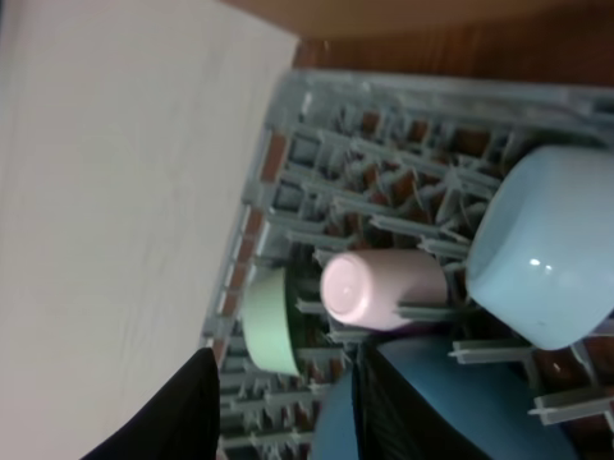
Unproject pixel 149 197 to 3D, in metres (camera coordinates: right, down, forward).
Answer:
(-0.233, -0.048, 0.597)

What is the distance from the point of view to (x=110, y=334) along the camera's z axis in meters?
0.627

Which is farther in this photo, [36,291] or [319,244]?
[36,291]

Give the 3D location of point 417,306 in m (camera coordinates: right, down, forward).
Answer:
(0.084, 0.058, 0.324)

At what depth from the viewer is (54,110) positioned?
0.504 metres

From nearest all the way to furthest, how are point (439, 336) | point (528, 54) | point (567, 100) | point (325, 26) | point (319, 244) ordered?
point (567, 100), point (439, 336), point (528, 54), point (319, 244), point (325, 26)

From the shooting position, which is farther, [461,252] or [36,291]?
[36,291]

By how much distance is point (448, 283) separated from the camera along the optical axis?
356 millimetres

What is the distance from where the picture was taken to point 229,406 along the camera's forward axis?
1.960 ft

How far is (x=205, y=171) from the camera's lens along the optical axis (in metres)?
0.629

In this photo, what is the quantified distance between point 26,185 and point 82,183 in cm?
6.7

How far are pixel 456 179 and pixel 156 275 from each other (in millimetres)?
470

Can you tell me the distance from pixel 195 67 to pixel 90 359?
0.471 meters

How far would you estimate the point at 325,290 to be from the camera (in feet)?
1.131

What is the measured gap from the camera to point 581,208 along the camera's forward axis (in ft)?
0.706

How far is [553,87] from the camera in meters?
0.232

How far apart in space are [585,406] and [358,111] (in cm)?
35.3
